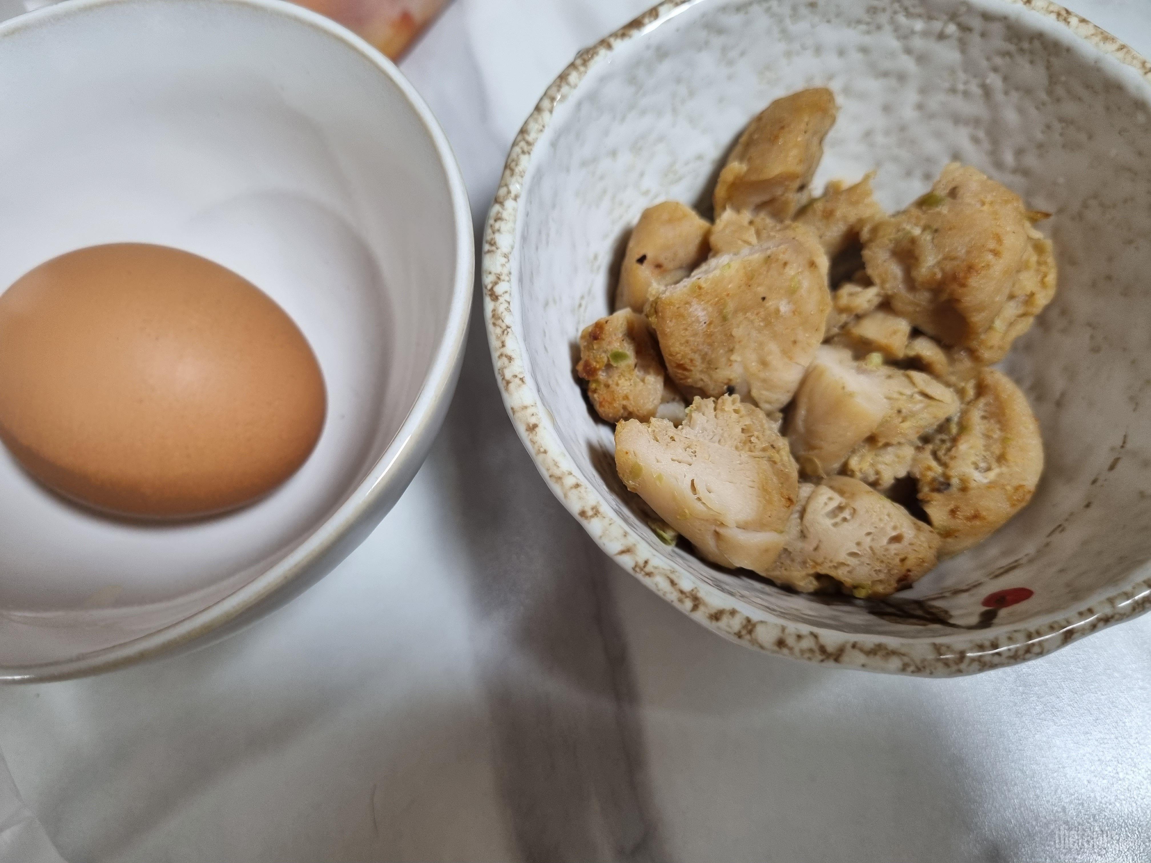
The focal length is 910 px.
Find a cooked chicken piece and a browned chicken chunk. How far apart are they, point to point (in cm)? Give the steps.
Cooked chicken piece: at (715, 479), depth ≈ 15.3 cm
Browned chicken chunk: at (746, 319), depth ≈ 16.0 cm
Gap across the image ≈ 2.8 cm
Depth gap = 16.0 − 15.3 = 0.7 cm
Total distance = √(gap across the image² + depth gap²) = √(2.8² + 0.7²) = 2.9 cm
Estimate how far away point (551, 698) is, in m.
0.184
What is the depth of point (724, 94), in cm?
18.8
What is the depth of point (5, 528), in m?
0.174
